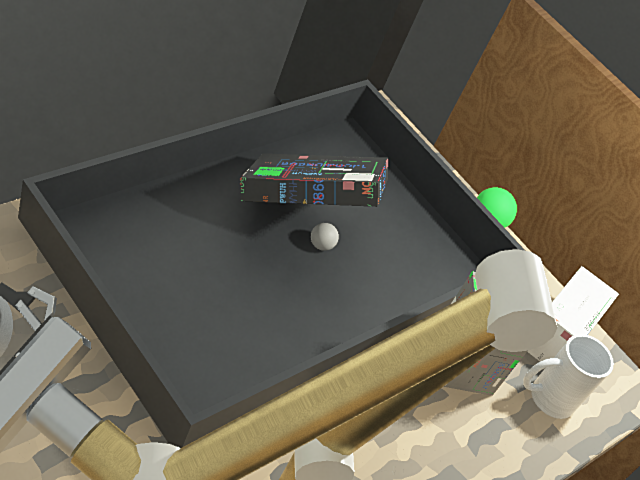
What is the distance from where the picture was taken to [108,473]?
0.850 meters

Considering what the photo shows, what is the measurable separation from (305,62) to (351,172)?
5.268 feet

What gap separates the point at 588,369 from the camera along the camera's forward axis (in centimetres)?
142.8

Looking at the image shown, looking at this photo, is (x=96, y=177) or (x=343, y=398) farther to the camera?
(x=96, y=177)

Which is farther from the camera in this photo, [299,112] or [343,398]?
[299,112]

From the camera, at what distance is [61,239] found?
1.285m

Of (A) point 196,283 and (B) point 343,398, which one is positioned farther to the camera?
(A) point 196,283

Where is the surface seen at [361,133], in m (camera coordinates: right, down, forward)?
(0.068, -0.173, 1.691)

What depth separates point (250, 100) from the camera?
3108 mm

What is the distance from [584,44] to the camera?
3878 millimetres

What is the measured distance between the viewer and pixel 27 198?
4.359 feet

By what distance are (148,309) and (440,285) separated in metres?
0.439

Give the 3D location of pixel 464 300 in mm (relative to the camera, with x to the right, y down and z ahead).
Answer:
(122, 51, 878)

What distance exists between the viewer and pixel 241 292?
1.402m

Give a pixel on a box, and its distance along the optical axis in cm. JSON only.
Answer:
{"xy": [576, 311], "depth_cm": 145.7}

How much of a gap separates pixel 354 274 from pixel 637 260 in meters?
0.605

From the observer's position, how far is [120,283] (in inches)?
53.21

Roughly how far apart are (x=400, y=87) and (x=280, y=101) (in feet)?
1.469
